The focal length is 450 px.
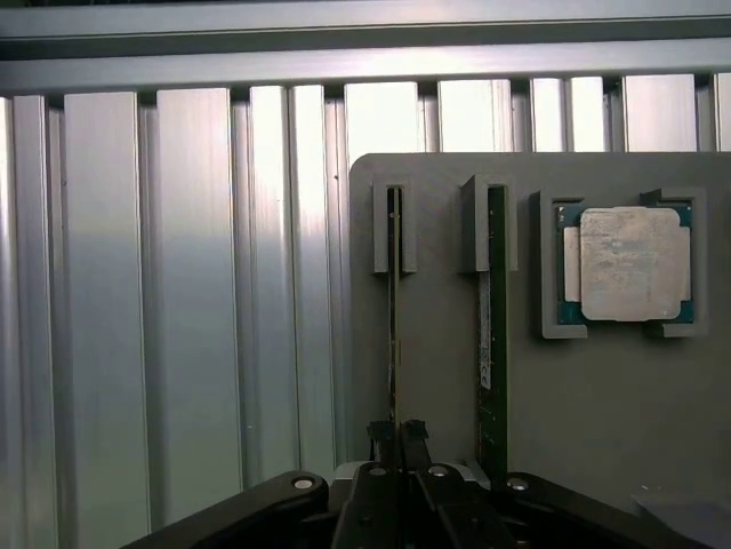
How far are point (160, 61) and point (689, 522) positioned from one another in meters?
0.280

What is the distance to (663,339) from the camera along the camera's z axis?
0.181m

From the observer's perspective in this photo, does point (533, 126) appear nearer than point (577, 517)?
No

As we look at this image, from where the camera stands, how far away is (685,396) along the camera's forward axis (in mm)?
181

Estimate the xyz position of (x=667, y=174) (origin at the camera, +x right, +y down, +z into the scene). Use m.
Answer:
(0.125, -0.043, 0.183)

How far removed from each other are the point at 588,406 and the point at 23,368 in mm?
235

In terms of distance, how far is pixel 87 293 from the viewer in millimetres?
187

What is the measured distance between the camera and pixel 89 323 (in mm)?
187

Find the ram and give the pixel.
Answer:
[393,332]

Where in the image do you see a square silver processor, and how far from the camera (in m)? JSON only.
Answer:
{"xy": [632, 265], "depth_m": 0.168}

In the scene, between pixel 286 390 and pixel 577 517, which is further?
pixel 286 390

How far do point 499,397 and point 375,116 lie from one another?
12.3 centimetres

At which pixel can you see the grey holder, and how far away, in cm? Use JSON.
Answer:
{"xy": [440, 366], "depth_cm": 18.1}

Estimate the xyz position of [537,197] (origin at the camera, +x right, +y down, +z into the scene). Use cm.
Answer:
(6.7, -3.2, 17.4)

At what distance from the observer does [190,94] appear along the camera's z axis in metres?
0.189

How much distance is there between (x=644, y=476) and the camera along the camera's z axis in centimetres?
18.1

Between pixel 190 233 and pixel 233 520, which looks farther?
pixel 190 233

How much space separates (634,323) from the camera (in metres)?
0.180

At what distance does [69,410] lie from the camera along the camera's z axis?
0.187 meters

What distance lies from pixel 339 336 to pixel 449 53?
0.426ft
